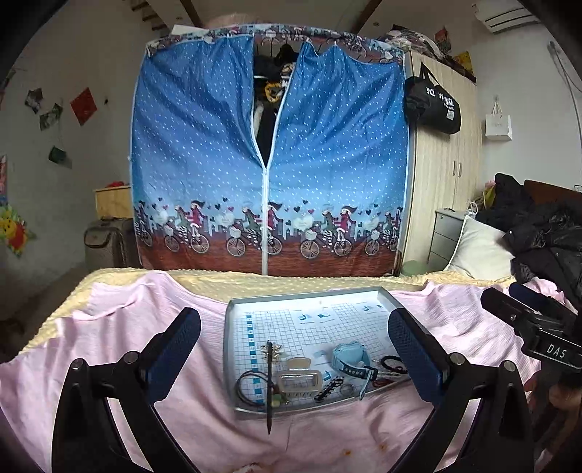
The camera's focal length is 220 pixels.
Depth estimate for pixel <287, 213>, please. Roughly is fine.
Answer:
103 cm.
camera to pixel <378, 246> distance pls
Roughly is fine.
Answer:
116 cm.
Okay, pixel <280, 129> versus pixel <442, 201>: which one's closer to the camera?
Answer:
Pixel <280, 129>.
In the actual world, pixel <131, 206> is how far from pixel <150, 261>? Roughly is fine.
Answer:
34 cm.
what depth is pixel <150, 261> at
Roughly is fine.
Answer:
108 cm.
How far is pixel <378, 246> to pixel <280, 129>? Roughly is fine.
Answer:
79 cm.
